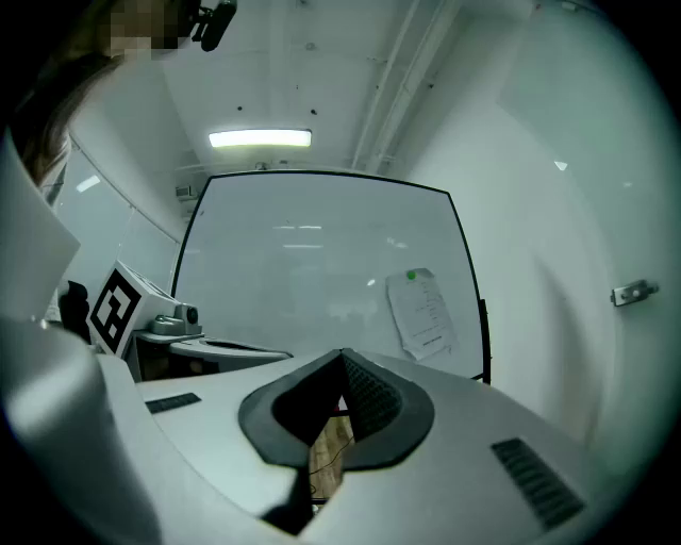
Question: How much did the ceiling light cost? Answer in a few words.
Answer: Can't tell from the photo.

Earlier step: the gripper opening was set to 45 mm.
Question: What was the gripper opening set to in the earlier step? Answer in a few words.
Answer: 45 mm

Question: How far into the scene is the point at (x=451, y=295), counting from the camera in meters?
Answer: about 0.551 meters

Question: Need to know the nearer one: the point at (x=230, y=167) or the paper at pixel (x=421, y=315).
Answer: the paper at pixel (x=421, y=315)

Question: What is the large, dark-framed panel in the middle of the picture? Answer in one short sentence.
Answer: It is a whiteboard.

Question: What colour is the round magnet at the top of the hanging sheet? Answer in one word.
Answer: Green

